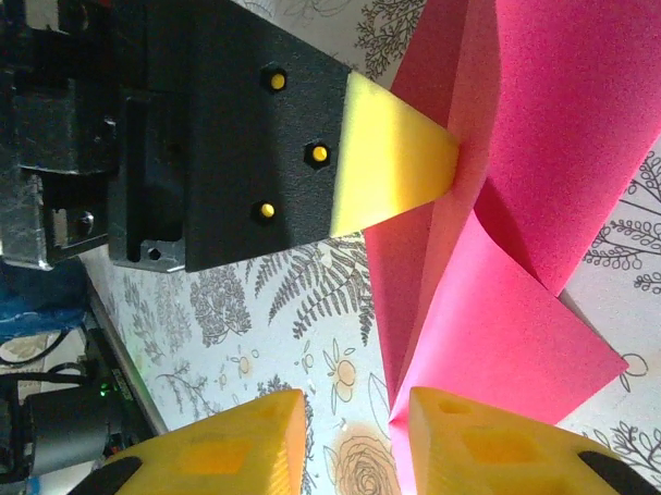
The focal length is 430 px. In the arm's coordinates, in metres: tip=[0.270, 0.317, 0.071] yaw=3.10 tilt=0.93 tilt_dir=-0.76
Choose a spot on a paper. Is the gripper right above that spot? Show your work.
Paper: pixel (506, 348)
Where the gripper would land: (480, 375)
Offset right in the picture ≈ 0.009 m
Offset up in the picture ≈ 0.008 m
Picture right, in the arm's axes = (cos(yaw), sin(yaw)) = (cos(3.10), sin(3.10)) = (-0.999, 0.042)
Picture up, in the arm's axes = (-sin(yaw), cos(yaw)) = (-0.042, -0.999)
Move = offset right × picture right + offset up × picture up = 0.009 × (-0.999, 0.042) + 0.008 × (-0.042, -0.999) = (-0.009, -0.008) m
Goal = tip + move = (0.270, 0.317) + (-0.009, -0.008) = (0.261, 0.309) m
Distance to move = √((-0.009)² + (-0.008)²) = 0.012 m
Lined up (within 0.02 m)? 0.012 < 0.02, so yes
